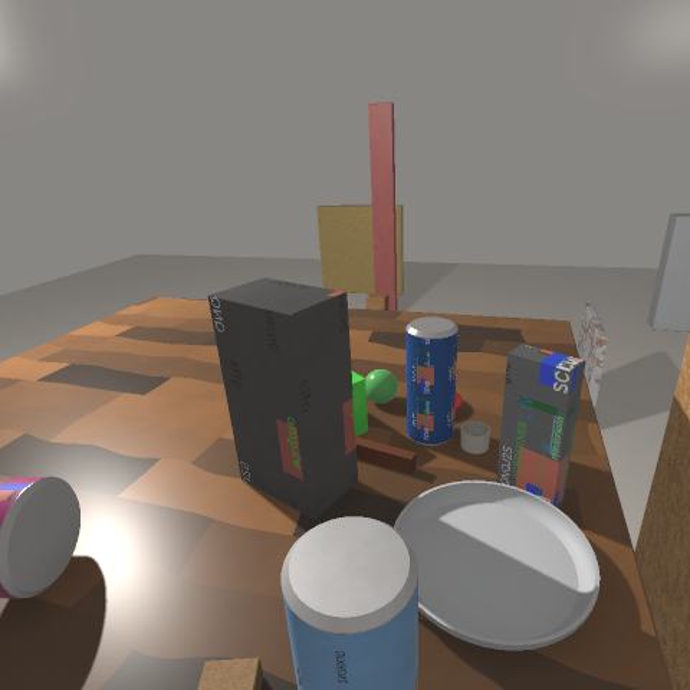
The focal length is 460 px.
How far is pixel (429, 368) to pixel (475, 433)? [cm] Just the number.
10.6

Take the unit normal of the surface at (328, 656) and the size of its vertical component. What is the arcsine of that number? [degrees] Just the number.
0

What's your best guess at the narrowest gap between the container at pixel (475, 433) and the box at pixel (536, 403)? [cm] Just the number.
4.1

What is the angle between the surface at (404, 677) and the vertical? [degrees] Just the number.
0

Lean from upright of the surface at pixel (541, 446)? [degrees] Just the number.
0

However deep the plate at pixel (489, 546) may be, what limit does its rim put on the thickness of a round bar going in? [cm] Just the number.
14.7

